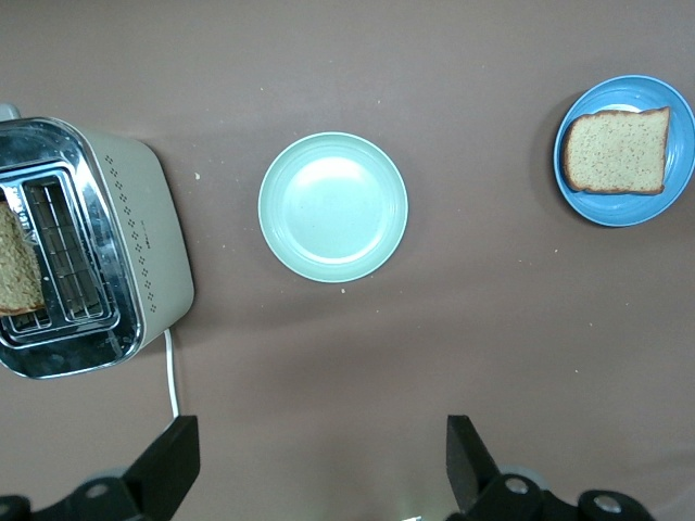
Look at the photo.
How far forward is the toaster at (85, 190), measured from the fingertips along where the gripper points? Give it in centimetres. Return JSON.
=> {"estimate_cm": 23.7}
Shift needed to aim at the toaster, excluding any forward motion? Give it in centimetres. Return JSON. Use signs: + is left and up.
=> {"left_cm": 23.9, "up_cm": 11.2}
